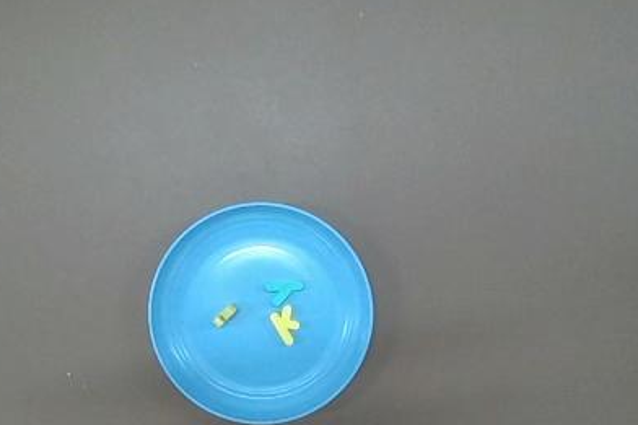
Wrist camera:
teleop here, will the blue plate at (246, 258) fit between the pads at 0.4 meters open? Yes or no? yes
